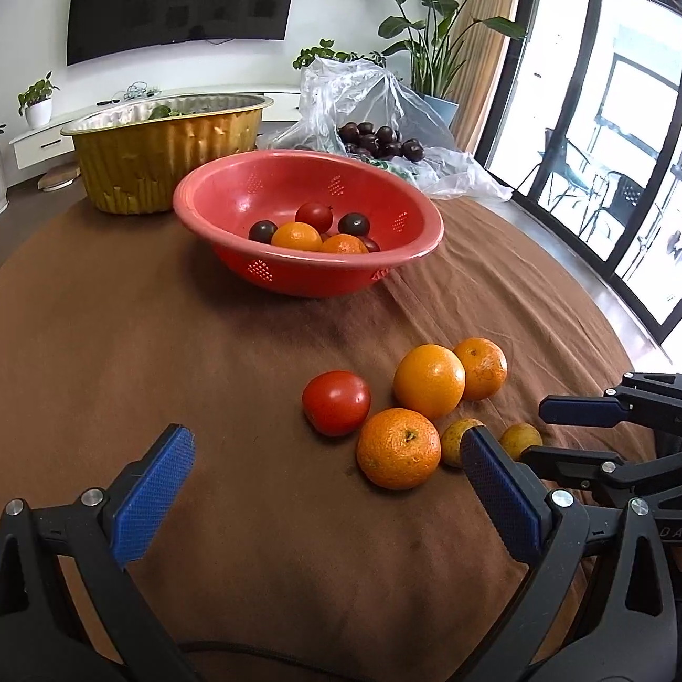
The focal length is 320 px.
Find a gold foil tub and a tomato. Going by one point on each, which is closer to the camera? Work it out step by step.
Gold foil tub: at (162, 158), depth: about 22.4 cm
Tomato: at (337, 402), depth: about 14.3 cm
Depths: 14.3 < 22.4
Answer: tomato
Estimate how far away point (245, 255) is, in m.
0.154
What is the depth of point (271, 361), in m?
0.181
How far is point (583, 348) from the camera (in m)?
0.238
